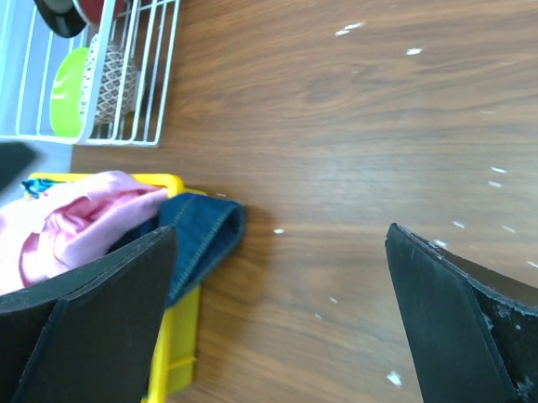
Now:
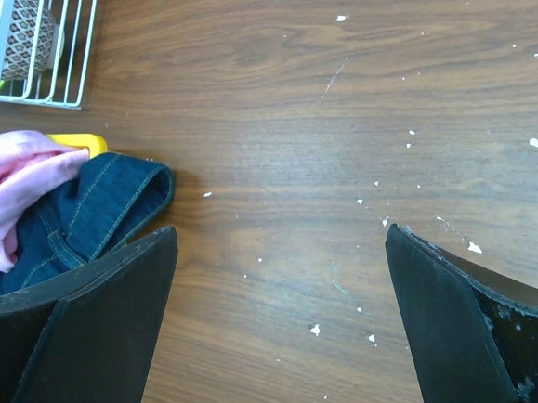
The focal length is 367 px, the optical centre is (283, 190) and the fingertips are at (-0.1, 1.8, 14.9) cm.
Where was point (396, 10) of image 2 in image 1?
[475, 40]
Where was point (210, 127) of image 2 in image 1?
[280, 164]
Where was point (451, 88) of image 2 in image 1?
out of view
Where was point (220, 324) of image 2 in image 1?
[293, 364]
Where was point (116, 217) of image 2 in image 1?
[192, 256]
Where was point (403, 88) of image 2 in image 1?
[487, 123]
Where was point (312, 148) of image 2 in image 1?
[387, 186]
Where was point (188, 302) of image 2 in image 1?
[261, 338]
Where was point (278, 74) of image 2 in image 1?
[348, 110]
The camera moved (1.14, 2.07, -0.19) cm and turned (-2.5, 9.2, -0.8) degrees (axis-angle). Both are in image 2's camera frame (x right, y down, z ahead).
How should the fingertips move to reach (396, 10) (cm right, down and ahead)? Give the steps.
In image 1: (475, 40)
Lens distortion: small
Without the rotation = (475, 40) rotated by (2.5, -9.2, 0.8) degrees = (410, 34)
Parallax in y = 34 - 10 = 24 px
Pixels from centre = 34 - 190 = -156 px
Depth = (focal length · move down - pixels from centre · move ahead) / parallax = (367 · 2.07 - (-156) · (-0.19)) / 24 = (759.69 - 29.64) / 24 = 730.05 / 24 = 30.4 cm
Right of the camera ≈ 9.5 cm
Down from the camera ≈ -15.1 cm
Offset = (right, down, depth) - fingertips = (9.5, -15.1, 30.4) - (-0.1, 1.8, 14.9) = (9.6, -16.9, 15.5) cm
Between the fingers? no
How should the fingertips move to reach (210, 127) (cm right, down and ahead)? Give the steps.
In image 1: (280, 164)
Lens distortion: small
Without the rotation = (280, 164) rotated by (2.5, -9.2, 0.8) degrees = (221, 147)
Parallax in y = 147 - 127 = 20 px
Pixels from centre = 147 - 190 = -43 px
Depth = (focal length · move down - pixels from centre · move ahead) / parallax = (367 · 2.07 - (-43) · (-0.19)) / 20 = (759.69 - 8.17) / 20 = 751.52 / 20 = 37.6 cm
Right of the camera = (x - centre x) · depth / focal length = (210 - 283) · 37.6 / 367 = -7.5 cm
Down from the camera = (y - centre y) · depth / focal length = (127 - 190) · 37.6 / 367 = -6.5 cm
Offset = (right, down, depth) - fingertips = (-7.5, -6.5, 37.6) - (-0.1, 1.8, 14.9) = (-7.4, -8.3, 22.7) cm
Between the fingers? no
